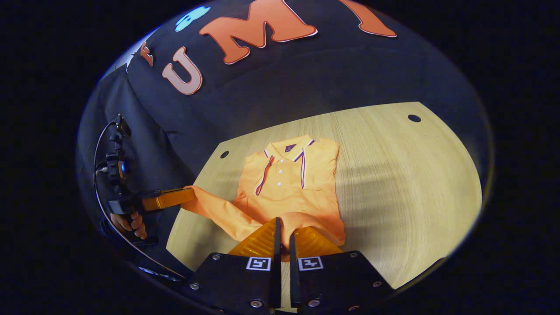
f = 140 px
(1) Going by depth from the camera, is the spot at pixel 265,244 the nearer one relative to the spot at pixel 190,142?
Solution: yes
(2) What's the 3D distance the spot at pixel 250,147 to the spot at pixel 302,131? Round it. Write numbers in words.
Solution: twenty-two centimetres
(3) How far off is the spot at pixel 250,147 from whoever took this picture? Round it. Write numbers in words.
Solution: fifty-seven centimetres
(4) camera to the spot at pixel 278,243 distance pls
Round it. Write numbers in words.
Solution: ten centimetres
